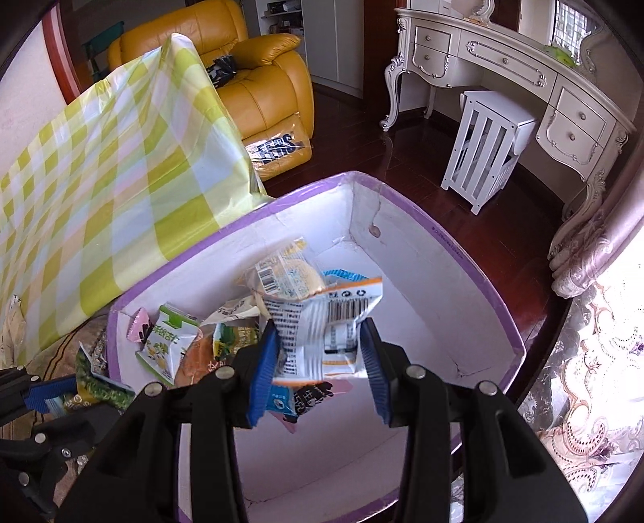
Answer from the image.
distance from camera to the white-and-orange barcoded packet (centimetres)? Digits only.
10.6
distance camera the point at (415, 83)
Answer in centimetres. Digits only.
116.4
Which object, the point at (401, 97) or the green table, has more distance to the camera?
no green table in view
Roughly how far is the point at (196, 126) from the point at (438, 130) in the actual scene (centimetres)? Digits only.
165.9
